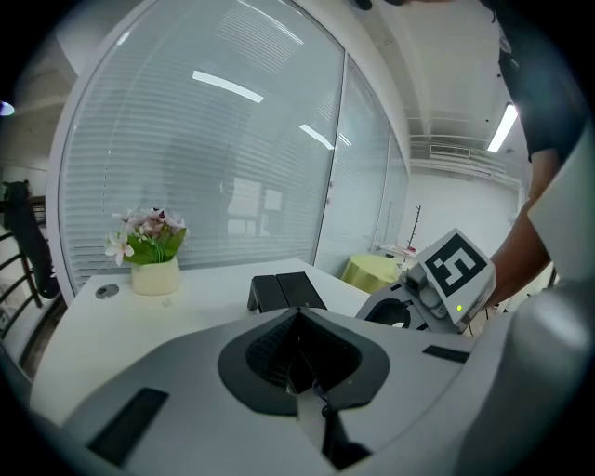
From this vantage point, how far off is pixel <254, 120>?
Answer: 39.9 centimeters
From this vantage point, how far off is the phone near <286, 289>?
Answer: 24.8 centimeters
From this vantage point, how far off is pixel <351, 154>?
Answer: 80.7 centimeters
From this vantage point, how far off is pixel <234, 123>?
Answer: 36.3 centimeters
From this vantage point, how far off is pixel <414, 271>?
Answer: 13.9 centimeters
